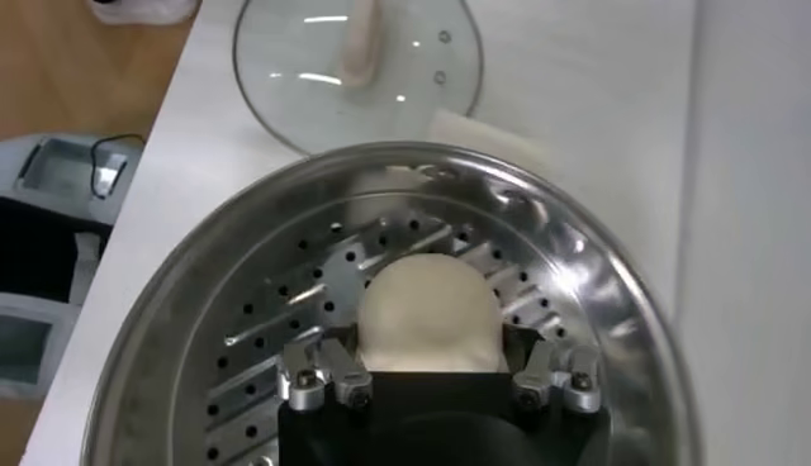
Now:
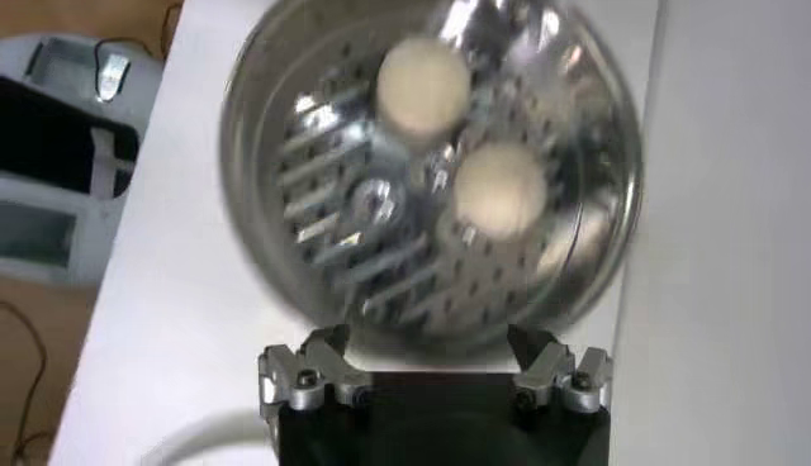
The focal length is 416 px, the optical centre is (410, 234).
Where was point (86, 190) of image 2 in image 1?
[65, 298]
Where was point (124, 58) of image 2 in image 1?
[121, 157]
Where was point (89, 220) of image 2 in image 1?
[62, 330]
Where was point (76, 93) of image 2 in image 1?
[73, 190]
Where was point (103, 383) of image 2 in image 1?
out of view
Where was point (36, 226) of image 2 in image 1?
[8, 336]
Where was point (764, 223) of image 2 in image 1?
out of view
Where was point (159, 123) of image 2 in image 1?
[103, 285]
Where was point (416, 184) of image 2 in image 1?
hidden
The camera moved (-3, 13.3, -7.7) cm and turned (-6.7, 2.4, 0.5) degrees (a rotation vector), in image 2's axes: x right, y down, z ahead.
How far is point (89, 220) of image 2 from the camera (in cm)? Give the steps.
Match in image 1: (62, 330)
Lens distortion: small
With the camera's turn undone = (62, 330) rotated by (6.7, -2.4, -0.5) degrees = (40, 286)
Parallax in y = 286 - 220 = 66 px
Pixels from centre = 286 - 234 = 52 px
Depth = (focal length * move down - pixels from centre * move ahead) / parallax = (416 * 13.3 - 52 * (-7.7)) / 66 = (5532.8 - (-400.4)) / 66 = 5933.2 / 66 = 89.9 cm
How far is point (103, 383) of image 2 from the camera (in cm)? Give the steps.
Match in image 1: out of view, so can't triangulate
Depth ≈ 43.7 cm
